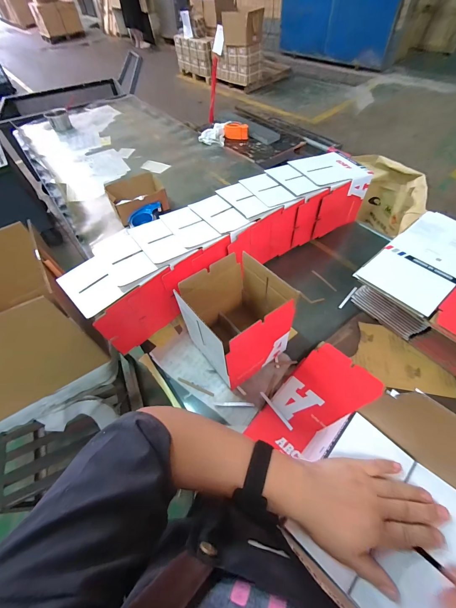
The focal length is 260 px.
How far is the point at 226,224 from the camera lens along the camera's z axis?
668 mm

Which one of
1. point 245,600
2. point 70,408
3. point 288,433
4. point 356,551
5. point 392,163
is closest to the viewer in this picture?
point 245,600

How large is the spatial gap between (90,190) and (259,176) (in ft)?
2.471

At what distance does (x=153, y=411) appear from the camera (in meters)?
0.307

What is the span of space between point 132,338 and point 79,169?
107.8cm

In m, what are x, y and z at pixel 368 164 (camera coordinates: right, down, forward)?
(0.691, -0.687, 1.271)

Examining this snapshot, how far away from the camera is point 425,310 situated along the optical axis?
0.539 meters

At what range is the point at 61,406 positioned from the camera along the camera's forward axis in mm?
1002

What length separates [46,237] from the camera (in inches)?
81.39

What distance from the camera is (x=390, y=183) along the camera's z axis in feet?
4.058

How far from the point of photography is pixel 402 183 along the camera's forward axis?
117.5 cm

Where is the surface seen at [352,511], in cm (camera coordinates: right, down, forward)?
(13.2, 22.1, 27.6)

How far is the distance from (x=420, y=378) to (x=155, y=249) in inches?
26.92

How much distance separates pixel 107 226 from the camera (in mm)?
986

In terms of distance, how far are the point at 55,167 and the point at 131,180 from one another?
59.3cm

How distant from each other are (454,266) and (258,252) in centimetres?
46.5

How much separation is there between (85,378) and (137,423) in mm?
845

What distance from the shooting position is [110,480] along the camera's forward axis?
8.83 inches

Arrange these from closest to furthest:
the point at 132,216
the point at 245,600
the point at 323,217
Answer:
the point at 245,600, the point at 323,217, the point at 132,216

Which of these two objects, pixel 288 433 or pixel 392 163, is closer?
pixel 288 433

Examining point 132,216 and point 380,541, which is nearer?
point 380,541

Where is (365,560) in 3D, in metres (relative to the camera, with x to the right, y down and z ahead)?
(0.144, 0.269, 0.271)

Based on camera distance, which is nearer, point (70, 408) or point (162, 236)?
point (162, 236)
